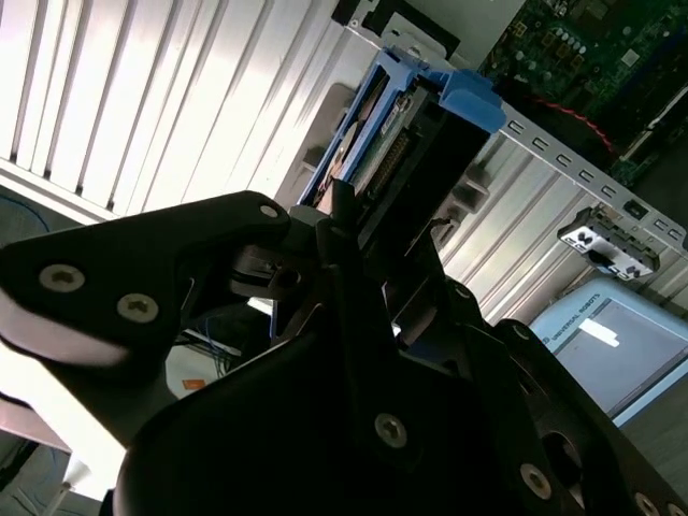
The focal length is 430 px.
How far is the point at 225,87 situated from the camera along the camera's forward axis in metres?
0.451

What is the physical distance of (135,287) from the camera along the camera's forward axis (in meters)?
0.072

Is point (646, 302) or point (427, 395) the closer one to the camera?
point (427, 395)

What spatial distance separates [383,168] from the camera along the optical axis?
5.38 inches

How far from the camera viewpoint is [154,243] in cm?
8.3

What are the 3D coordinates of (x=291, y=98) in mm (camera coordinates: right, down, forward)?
(-54, -167, 453)

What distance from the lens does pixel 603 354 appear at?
56.3 centimetres

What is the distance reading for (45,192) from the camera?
20.55 inches

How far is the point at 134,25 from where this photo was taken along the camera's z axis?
42.6 centimetres

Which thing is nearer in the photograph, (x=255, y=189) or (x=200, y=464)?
(x=200, y=464)

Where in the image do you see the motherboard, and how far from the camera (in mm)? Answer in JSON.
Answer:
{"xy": [602, 55], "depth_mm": 403}

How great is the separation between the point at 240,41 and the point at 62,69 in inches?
7.79

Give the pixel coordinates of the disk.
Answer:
(403, 141)

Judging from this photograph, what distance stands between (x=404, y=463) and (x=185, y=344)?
1.583 metres

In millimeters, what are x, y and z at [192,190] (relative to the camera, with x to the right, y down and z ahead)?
(-180, -77, 511)

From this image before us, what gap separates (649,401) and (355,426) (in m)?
0.722

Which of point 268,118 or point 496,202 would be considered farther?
point 496,202

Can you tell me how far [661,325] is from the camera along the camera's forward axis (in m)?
0.528

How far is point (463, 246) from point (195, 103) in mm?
353
